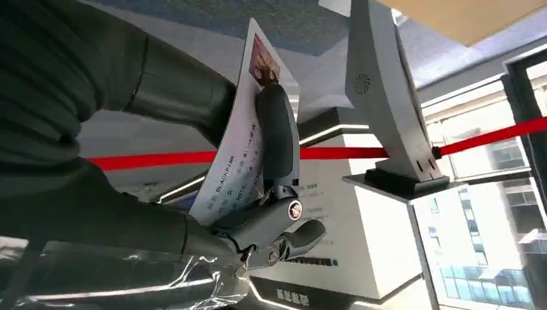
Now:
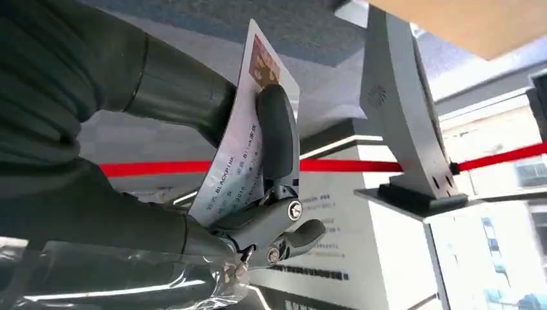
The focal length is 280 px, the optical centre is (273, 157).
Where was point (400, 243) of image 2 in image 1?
[386, 228]
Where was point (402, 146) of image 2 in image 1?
[386, 133]
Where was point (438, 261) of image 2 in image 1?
[422, 243]
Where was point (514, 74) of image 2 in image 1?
[490, 60]
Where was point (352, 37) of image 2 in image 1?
[335, 26]
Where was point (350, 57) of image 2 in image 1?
[334, 47]
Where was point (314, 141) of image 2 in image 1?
[302, 130]
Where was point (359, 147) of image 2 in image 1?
[345, 136]
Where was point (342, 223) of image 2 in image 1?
[330, 210]
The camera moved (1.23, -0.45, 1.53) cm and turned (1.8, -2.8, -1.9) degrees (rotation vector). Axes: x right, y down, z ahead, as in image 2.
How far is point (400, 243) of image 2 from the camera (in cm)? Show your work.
Same point in image 1: (386, 228)
Lens distortion: small
Without the rotation = (386, 228) rotated by (-1.8, 2.8, 1.9) degrees = (401, 243)
Disparity in x = 401 - 400 = 1 px, too small to triangulate
Depth ~ 311.0 cm
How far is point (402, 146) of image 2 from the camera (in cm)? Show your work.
Same point in image 1: (386, 133)
Lens distortion: small
Without the rotation = (386, 133) rotated by (-1.8, 2.8, 1.9) degrees = (403, 145)
Disparity in x = 403 - 402 = 1 px, too small to triangulate
Depth ~ 112.7 cm
